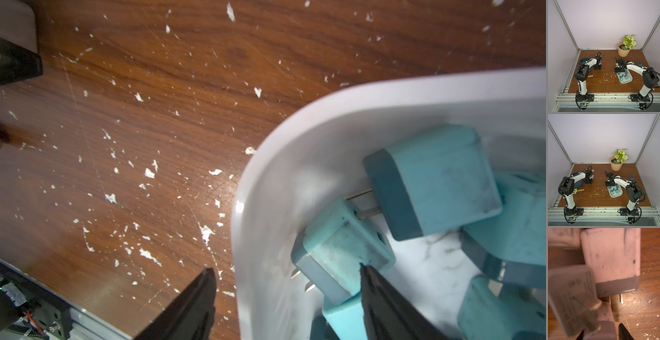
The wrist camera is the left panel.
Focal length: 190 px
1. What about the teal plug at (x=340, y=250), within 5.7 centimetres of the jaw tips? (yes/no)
yes
